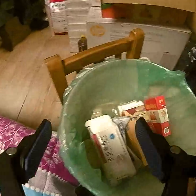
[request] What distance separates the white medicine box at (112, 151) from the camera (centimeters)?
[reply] 27.2
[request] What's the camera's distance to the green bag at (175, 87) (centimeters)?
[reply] 26.4
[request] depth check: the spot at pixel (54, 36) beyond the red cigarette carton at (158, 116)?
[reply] yes
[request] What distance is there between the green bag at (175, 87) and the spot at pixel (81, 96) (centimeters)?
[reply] 18.9
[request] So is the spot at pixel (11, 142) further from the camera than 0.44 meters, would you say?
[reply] no
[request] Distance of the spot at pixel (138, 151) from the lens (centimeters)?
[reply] 28.0
